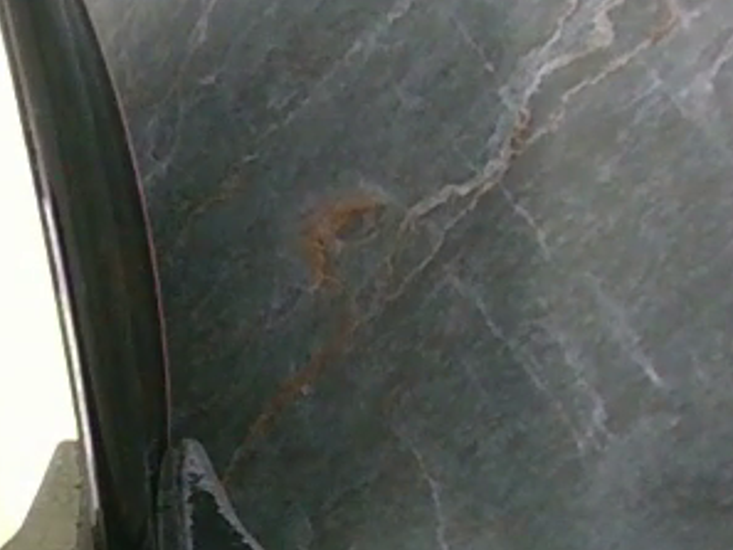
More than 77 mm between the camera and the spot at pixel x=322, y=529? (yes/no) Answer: yes
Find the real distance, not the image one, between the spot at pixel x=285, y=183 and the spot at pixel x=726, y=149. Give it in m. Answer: Estimated: 0.073 m.
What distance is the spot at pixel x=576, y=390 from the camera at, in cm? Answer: It's about 14.0 cm away.
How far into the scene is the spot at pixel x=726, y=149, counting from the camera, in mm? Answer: Estimated at 131 mm.
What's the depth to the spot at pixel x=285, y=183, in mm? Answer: The depth is 181 mm.
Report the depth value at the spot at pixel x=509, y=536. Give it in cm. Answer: Estimated at 14.4 cm.
